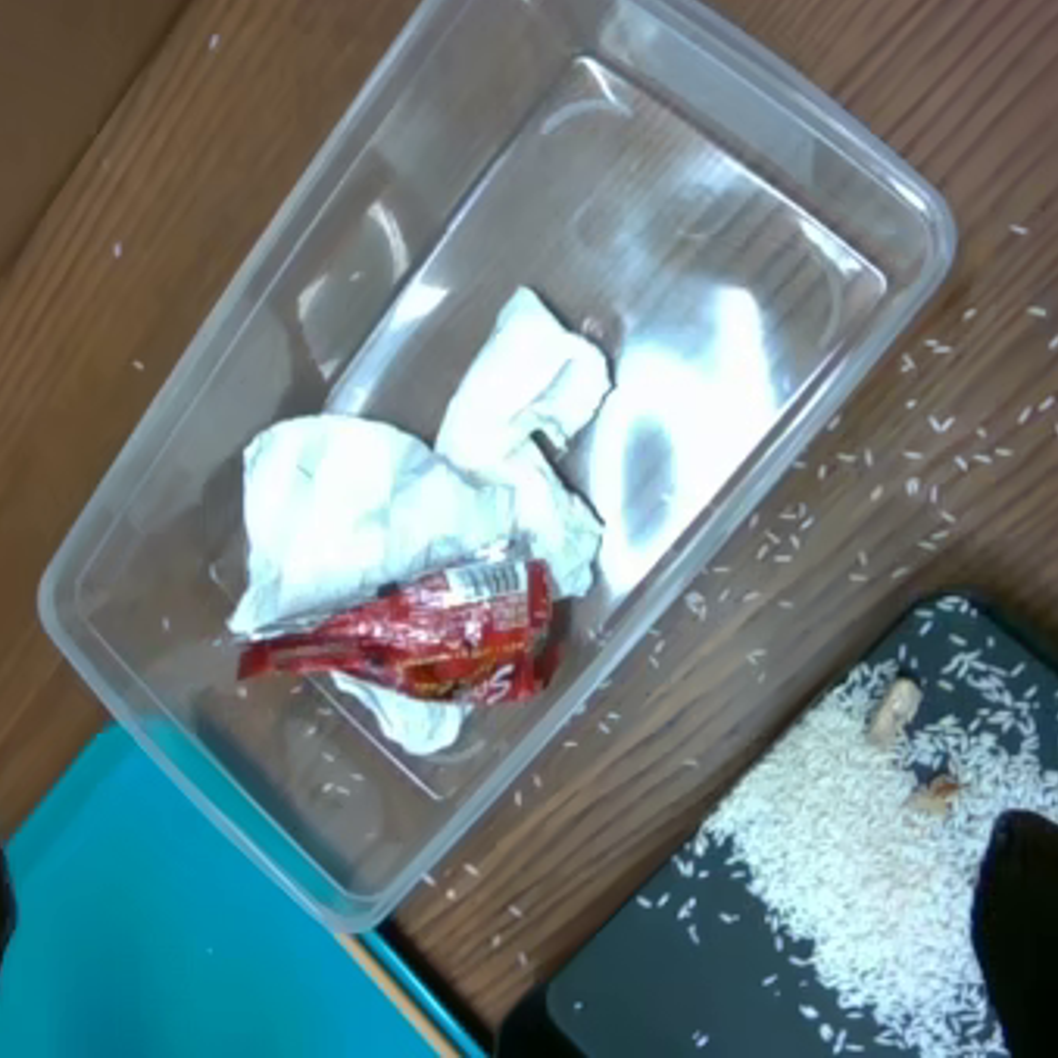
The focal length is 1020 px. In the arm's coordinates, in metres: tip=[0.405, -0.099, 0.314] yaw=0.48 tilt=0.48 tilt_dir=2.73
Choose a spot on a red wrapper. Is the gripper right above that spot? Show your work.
Red wrapper: pixel (444, 638)
Where the gripper would land: (743, 534)
Offset right in the image: about -0.116 m
Offset up in the image: about -0.045 m
Image right, in the arm's axes = (cos(yaw), sin(yaw)) = (cos(0.48), sin(0.48)) = (0.887, 0.462)
Image up, in the arm's axes = (-sin(yaw), cos(yaw)) = (-0.462, 0.887)
Move = offset right * image right + offset up * image up = -0.116 * (0.887, 0.462) + (-0.045) * (-0.462, 0.887) = (-0.082, -0.094) m
Target = tip + move = (0.405, -0.099) + (-0.082, -0.094) = (0.323, -0.193) m
Length of the move = sqrt((-0.082)^2 + (-0.094)^2) = 0.125 m
Lined up (within 0.02 m)? 0.125 >= 0.02, so no
